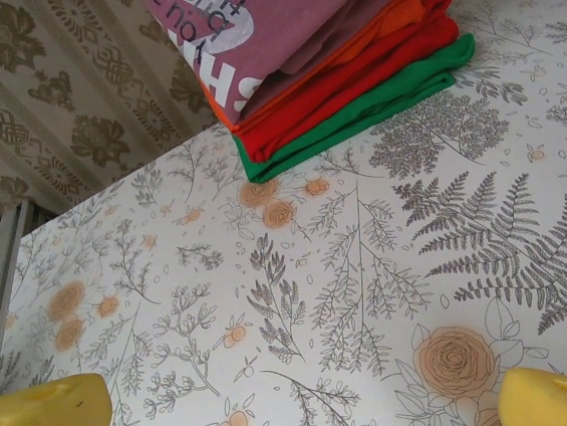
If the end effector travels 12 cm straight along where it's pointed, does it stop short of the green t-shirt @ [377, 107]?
Yes.
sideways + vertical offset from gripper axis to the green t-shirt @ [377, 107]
Move the gripper 0.07 m to the right and 0.03 m up.
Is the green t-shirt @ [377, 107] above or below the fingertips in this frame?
The green t-shirt @ [377, 107] appears above the fingertips in the frame.
